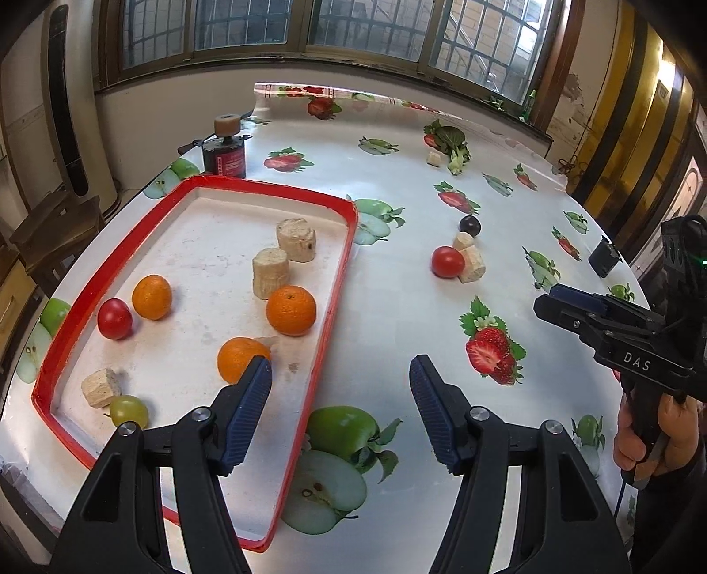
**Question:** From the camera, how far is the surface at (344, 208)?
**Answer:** approx. 27.6 centimetres

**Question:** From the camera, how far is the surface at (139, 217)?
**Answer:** approx. 24.2 centimetres

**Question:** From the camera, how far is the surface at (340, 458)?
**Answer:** approx. 14.9 centimetres

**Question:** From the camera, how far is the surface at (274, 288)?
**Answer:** approx. 20.5 centimetres

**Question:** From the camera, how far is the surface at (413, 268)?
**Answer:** approx. 26.7 centimetres

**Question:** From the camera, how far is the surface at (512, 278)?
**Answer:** approx. 28.5 centimetres

